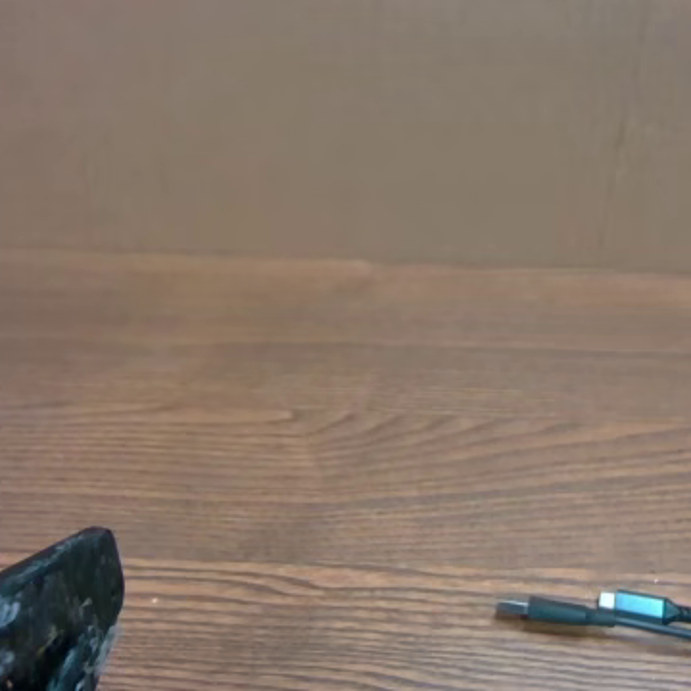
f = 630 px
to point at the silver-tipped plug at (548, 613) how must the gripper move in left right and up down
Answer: right by 5 cm / down by 15 cm
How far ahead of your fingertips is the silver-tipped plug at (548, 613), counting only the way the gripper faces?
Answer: 12 cm
